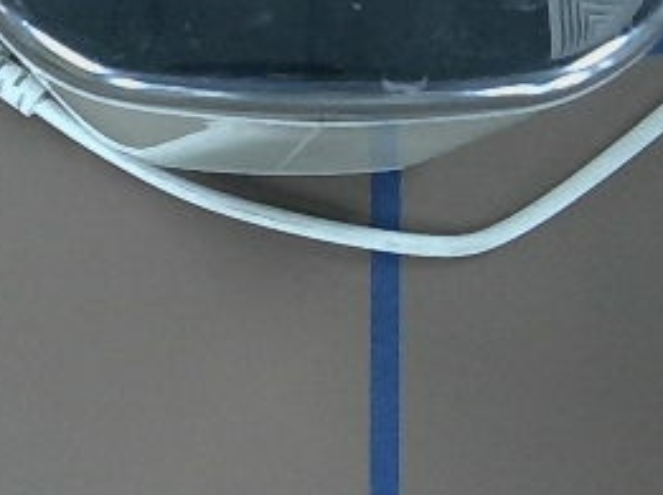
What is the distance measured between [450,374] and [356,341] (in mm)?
33

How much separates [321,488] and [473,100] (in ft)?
0.689

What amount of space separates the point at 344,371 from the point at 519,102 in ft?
0.629

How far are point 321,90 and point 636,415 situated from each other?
9.19 inches

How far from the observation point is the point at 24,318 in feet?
1.297

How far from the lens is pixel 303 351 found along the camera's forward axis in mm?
405

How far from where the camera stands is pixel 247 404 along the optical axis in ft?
1.322

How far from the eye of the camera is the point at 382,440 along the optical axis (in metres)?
0.407

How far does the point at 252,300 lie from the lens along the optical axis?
40.4cm

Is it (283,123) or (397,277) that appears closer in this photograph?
(283,123)

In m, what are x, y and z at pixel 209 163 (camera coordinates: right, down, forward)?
(-0.036, -0.025, 0.351)

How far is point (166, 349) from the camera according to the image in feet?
1.313

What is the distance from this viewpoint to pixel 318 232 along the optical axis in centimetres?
39.8

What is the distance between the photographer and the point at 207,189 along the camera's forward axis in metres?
0.392

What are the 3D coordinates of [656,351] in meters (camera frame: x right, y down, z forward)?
(0.107, 0.035, 0.418)

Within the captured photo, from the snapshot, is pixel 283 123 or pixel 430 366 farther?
pixel 430 366

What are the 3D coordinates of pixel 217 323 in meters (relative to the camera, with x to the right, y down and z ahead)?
(-0.039, 0.026, 0.402)

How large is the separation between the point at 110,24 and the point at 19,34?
18 mm

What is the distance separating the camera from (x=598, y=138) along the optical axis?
416 mm

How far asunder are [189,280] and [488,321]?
0.102 m
